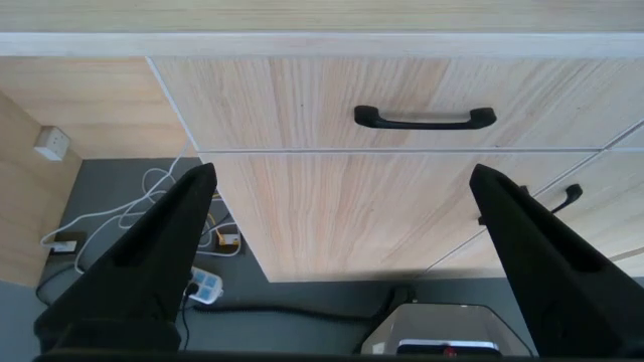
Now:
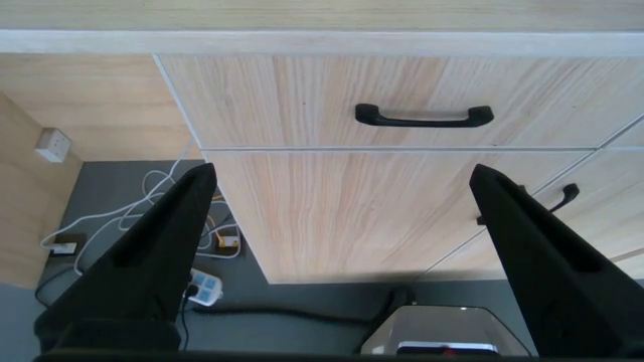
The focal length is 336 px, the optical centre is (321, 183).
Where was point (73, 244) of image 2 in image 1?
[74, 243]
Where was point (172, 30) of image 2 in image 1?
[165, 32]
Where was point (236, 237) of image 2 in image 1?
[237, 235]
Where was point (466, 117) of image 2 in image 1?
[468, 118]
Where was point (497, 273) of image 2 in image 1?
[497, 271]
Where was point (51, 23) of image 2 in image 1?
[41, 25]
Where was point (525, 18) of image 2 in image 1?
[530, 18]
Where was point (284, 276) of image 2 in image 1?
[284, 274]
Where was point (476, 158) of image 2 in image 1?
[478, 159]
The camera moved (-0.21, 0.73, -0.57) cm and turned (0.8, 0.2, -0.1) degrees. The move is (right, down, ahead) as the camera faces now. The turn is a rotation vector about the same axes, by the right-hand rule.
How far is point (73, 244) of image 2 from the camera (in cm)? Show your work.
Same point in image 1: (74, 243)
Lens distortion: small
Corrected for the turn = (74, 243) rotated by (-0.8, -0.2, 0.1) degrees = (71, 248)
Disparity in y = 248 − 244 = 4 px, too small to triangulate
Estimated depth ≈ 99.9 cm
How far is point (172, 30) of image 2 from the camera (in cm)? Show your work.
Same point in image 1: (165, 32)
Lens distortion: small
Corrected for the turn = (165, 32) rotated by (-0.8, -0.2, 0.1) degrees = (165, 37)
Disparity in x = 165 − 172 = -7 px, too small to triangulate
Estimated depth ≈ 22.4 cm
